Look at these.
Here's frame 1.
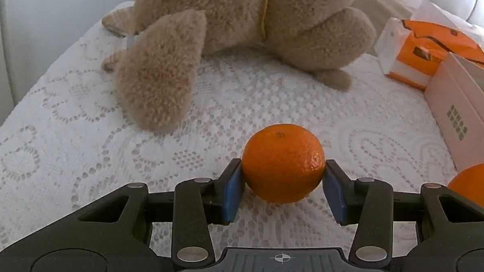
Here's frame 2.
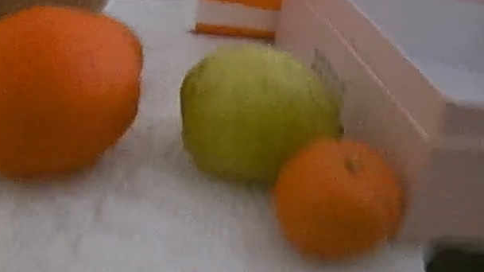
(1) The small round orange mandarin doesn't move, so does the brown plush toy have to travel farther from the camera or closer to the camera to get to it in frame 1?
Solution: closer
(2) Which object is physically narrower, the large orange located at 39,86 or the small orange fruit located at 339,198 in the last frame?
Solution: the small orange fruit
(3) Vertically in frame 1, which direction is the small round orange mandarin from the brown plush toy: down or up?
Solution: down
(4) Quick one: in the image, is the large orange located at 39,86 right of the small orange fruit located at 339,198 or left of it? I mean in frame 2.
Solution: left
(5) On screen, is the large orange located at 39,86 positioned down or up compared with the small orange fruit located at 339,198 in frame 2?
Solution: up
